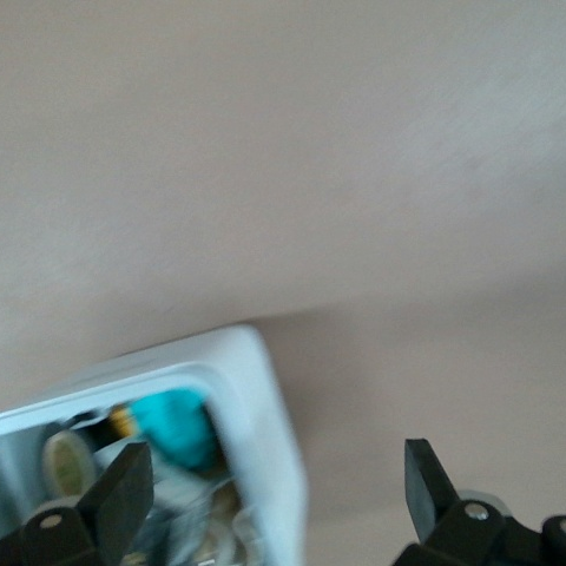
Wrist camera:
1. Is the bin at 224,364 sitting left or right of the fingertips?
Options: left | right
left
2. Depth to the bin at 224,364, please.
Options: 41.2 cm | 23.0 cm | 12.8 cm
23.0 cm
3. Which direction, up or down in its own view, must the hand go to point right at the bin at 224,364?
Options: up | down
up
